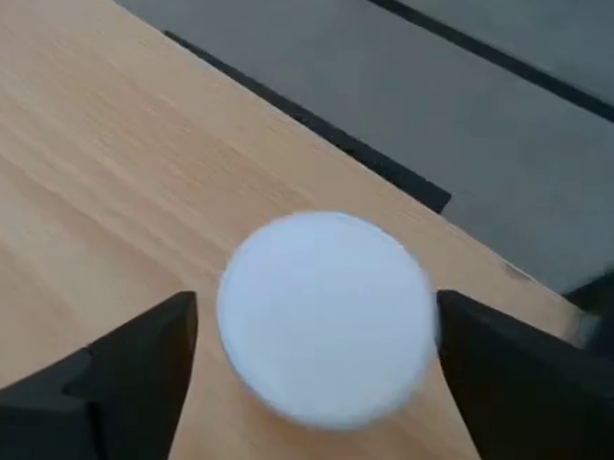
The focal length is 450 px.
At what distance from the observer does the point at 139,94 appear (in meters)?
0.202

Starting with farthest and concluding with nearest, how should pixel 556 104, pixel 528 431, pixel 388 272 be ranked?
pixel 556 104, pixel 388 272, pixel 528 431

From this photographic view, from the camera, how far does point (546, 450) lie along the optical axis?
0.231 feet

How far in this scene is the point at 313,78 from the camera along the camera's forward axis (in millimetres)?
1535

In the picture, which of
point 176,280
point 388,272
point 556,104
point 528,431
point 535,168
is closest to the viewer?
point 528,431

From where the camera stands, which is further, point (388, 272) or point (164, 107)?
point (164, 107)

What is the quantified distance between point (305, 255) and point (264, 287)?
1.1 centimetres

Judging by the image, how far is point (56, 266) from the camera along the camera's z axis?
161 mm

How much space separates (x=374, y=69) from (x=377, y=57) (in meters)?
0.064

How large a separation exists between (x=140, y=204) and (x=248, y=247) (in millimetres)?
95

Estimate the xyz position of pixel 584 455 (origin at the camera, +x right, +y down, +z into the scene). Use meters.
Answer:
(0.038, 0.031, 0.063)

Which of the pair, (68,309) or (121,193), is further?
(121,193)

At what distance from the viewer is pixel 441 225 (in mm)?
179

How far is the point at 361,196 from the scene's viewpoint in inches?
7.20

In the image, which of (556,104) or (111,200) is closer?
(111,200)

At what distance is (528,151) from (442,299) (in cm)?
150.5

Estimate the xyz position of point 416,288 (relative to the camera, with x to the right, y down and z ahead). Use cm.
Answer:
(2.2, 1.2, 9.4)

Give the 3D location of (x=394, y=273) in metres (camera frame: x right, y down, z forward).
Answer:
(0.018, 0.009, 0.095)

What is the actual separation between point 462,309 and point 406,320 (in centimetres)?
1.3

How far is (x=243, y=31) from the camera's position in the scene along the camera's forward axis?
163.1cm

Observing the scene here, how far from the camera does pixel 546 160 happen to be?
4.666 feet

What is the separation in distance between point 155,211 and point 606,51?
196.9 centimetres

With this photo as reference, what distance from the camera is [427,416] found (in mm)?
144
